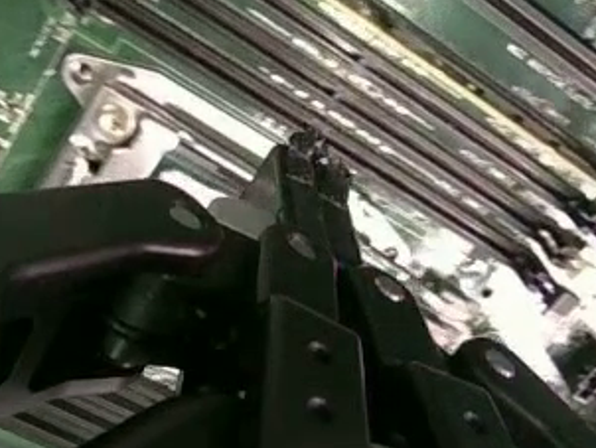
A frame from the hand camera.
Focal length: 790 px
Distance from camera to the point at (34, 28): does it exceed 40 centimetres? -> no
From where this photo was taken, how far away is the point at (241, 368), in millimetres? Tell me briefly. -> Looking through the camera, the point at (241, 368) is about 97 millimetres away.
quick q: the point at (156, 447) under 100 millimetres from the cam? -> yes
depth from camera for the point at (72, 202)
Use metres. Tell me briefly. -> From where the picture was taken, the point at (72, 202) is about 0.102 metres away.
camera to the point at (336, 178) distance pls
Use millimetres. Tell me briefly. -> The point at (336, 178) has a depth from the camera of 157 millimetres.
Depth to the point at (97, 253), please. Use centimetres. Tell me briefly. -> The point at (97, 253) has a depth from the camera of 9.6 centimetres.
